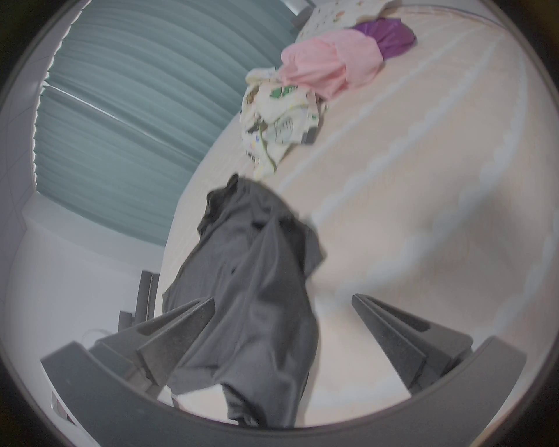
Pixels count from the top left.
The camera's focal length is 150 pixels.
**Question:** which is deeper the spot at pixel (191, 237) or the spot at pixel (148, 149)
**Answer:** the spot at pixel (148, 149)

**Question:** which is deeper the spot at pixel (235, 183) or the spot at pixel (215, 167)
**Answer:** the spot at pixel (215, 167)

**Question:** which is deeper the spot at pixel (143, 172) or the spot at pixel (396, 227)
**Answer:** the spot at pixel (143, 172)

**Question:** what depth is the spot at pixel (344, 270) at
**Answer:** 110 millimeters

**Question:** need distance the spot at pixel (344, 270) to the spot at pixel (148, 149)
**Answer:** 1876 millimeters

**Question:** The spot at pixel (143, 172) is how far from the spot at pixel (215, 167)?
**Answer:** 1475 millimeters

